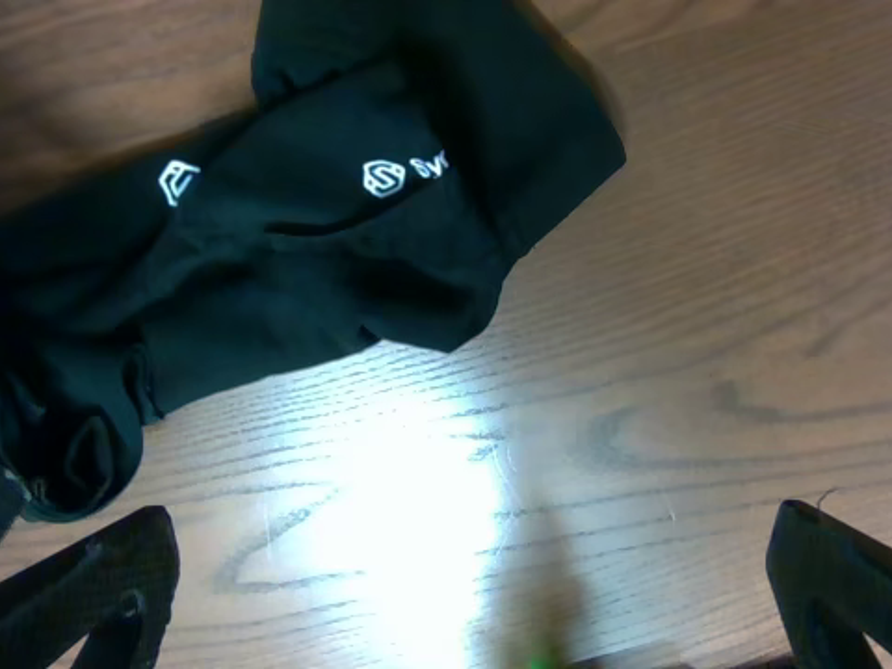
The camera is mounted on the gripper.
Prompt: what's the side-to-side gap from the fingers to the black garment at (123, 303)
Roughly is fine.
Response: left: 16 cm

Prompt: How far ahead of the fingertips, along the gripper's axis, is the black garment? Roughly is fine.
Response: 19 cm

